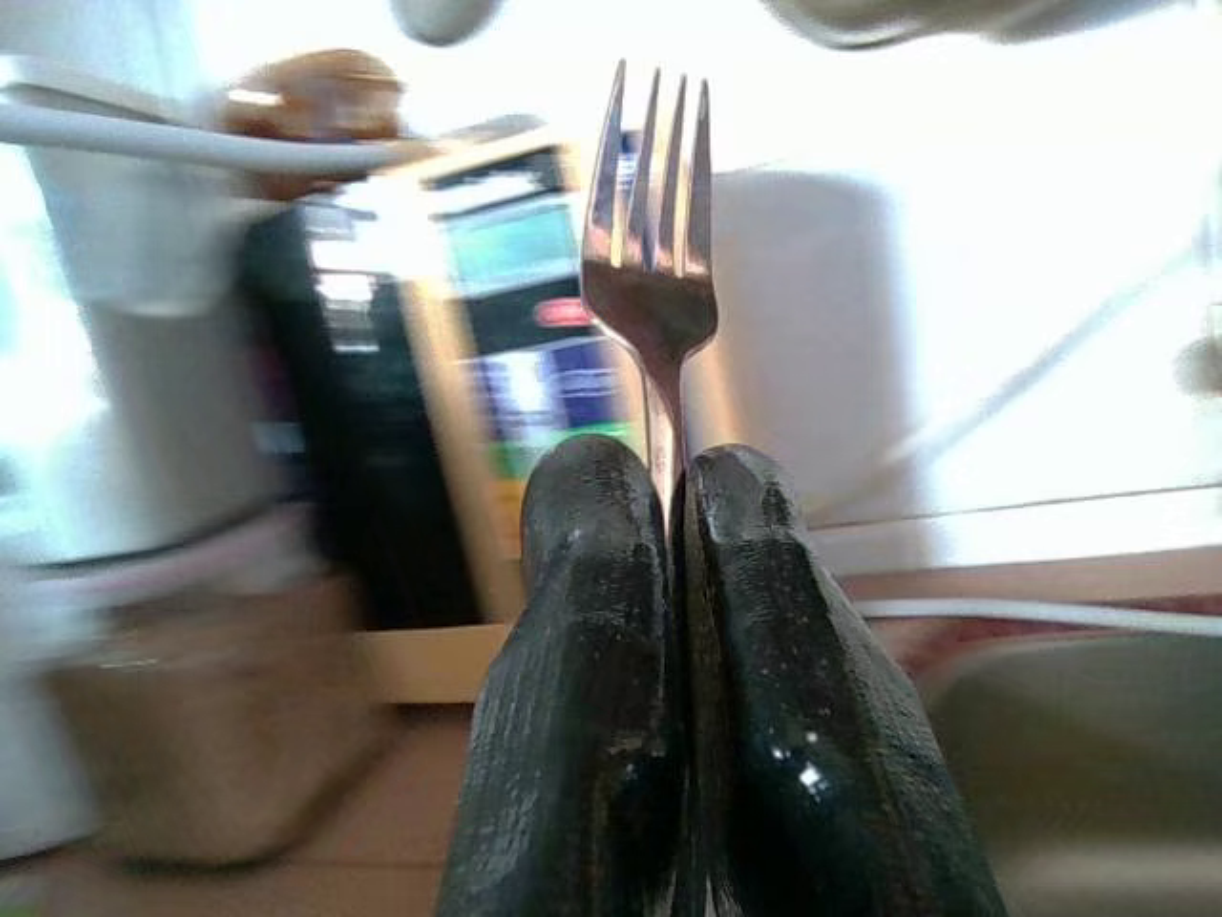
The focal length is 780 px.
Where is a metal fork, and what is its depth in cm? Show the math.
Position in the image: (646, 291)
Edge pixels: (583, 295), (713, 290)
Size in the image = sqrt((713 - 583)^2 + (295 - 290)^2) = 130 px
Real size ≈ 2.2 cm
Distance = focal length * real size / size in the image = 780 * 2.2 / 130 = 13.2 cm
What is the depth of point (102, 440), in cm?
32.5
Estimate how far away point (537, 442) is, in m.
0.365
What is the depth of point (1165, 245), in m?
0.431
